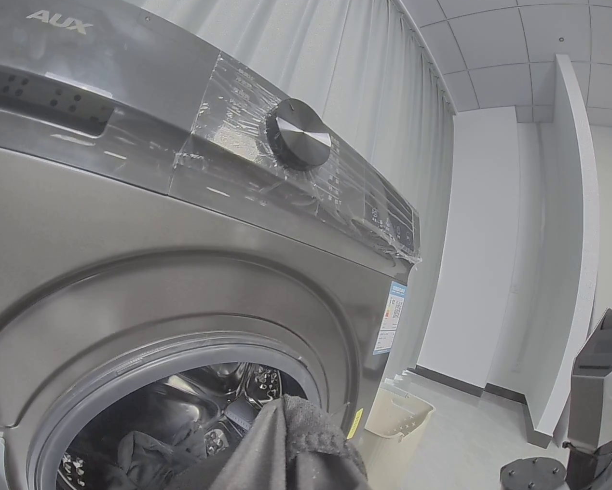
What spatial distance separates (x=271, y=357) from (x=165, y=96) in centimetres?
21.4

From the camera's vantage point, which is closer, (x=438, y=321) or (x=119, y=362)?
(x=119, y=362)

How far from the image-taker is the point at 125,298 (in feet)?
0.42

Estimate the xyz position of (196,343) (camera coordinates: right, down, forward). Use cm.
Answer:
(-7.8, 6.9, 15.9)

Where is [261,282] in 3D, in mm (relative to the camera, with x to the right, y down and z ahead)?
(-36, 30, 199)

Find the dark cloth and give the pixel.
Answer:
(315,425)

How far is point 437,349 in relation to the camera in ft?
7.03

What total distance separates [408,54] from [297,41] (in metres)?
1.28

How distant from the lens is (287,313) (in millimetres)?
224

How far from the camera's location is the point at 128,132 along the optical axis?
0.375ft

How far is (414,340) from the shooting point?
6.858 ft

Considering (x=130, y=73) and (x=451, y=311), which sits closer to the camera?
(x=130, y=73)

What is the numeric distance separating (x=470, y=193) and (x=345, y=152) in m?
2.64

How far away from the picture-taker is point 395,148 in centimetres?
145.8

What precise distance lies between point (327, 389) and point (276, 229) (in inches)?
8.64

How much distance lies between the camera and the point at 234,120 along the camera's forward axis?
0.16 m

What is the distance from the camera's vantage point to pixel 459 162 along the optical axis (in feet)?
7.94

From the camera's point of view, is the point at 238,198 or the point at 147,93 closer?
the point at 147,93
